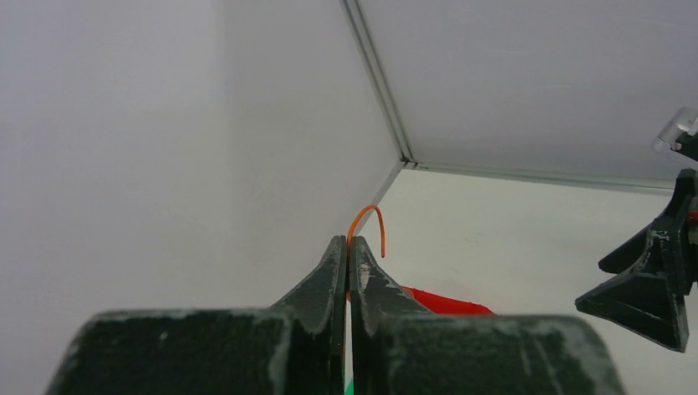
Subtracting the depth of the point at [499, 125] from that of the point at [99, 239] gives -301 mm.
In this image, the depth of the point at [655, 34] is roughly 513 mm.
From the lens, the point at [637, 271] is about 265 mm away.
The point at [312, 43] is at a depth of 681 mm.
